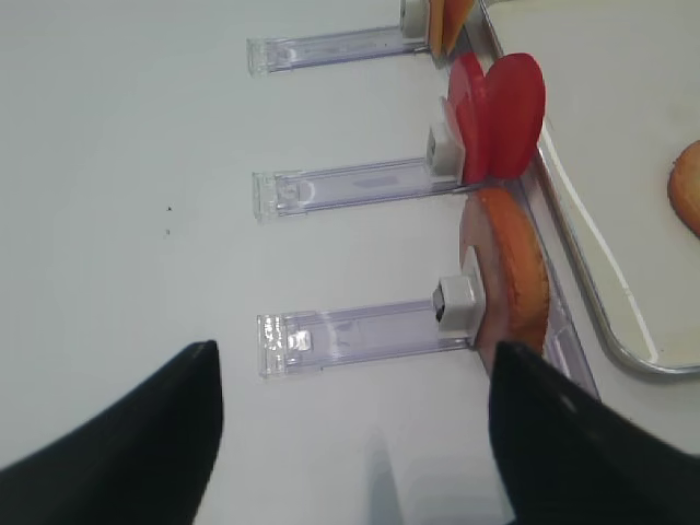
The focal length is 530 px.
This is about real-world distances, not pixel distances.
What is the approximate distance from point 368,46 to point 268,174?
0.506 feet

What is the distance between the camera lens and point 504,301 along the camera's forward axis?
0.24 meters

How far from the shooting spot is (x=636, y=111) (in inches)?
15.93

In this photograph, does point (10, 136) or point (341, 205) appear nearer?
point (341, 205)

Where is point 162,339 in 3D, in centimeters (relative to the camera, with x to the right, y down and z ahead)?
(-11.7, 6.3, 33.3)

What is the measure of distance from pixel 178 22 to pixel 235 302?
0.960 feet

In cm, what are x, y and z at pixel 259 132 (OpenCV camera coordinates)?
(-7.1, -8.2, 41.8)

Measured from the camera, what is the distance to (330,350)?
0.32 metres

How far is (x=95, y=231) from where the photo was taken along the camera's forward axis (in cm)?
37.8

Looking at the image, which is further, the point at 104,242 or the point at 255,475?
the point at 104,242

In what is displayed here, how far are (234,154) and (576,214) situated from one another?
250 millimetres

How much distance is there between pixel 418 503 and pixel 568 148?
26.3 centimetres

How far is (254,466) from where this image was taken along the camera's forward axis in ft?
0.96

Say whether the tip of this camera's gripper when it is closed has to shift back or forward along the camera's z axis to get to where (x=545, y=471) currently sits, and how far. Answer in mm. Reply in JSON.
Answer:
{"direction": "back", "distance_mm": 29}

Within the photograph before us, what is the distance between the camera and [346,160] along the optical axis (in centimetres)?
39.9

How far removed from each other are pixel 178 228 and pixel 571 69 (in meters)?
0.33

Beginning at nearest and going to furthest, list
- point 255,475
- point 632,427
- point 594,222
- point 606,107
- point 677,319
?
point 632,427 < point 255,475 < point 677,319 < point 594,222 < point 606,107

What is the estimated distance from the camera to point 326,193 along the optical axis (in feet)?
1.26

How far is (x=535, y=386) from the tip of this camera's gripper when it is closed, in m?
0.04

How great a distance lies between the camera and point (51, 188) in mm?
400

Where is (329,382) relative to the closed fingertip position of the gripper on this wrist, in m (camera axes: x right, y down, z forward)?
(-0.013, 0.056, 0.192)

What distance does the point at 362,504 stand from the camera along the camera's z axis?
0.28 meters

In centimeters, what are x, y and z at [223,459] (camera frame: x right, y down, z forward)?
(-6.9, 12.1, 29.4)

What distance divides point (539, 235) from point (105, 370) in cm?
28.6

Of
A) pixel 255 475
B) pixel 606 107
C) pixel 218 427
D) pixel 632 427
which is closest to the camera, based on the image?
pixel 632 427

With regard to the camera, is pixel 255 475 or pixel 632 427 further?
pixel 255 475

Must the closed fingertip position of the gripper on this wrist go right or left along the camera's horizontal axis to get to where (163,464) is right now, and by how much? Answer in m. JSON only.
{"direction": "left", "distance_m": 0.031}
